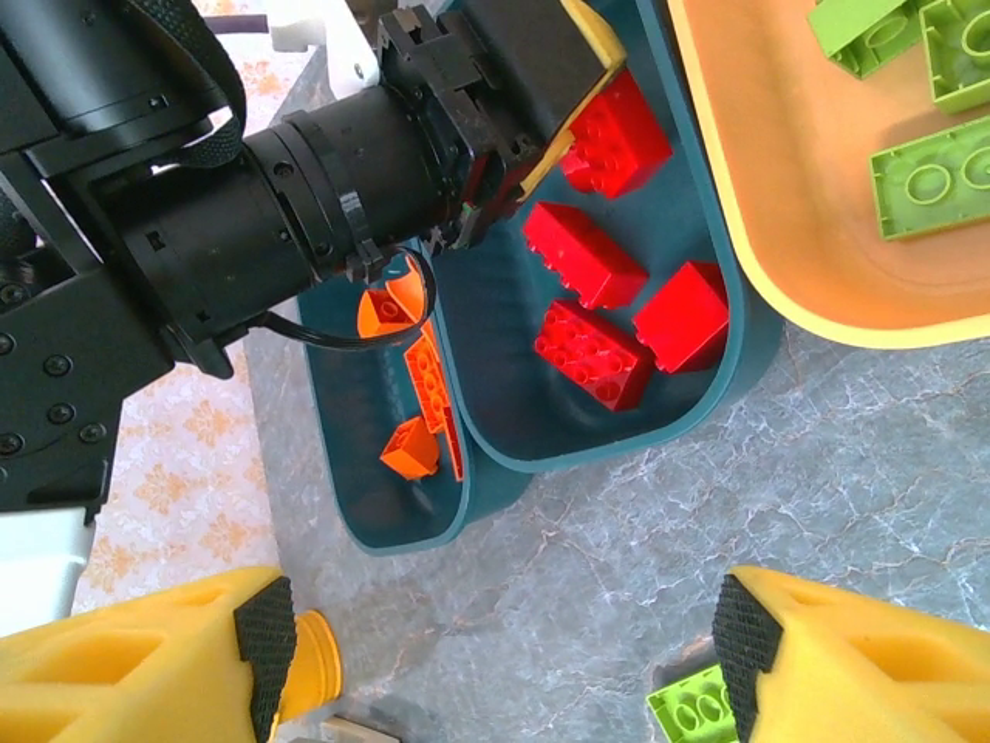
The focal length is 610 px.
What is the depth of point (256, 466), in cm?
77.7
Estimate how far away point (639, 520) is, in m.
0.319
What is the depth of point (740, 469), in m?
0.276
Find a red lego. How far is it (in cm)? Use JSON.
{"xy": [593, 267], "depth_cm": 29.0}
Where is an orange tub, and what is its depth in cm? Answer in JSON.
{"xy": [792, 127], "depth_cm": 24.3}
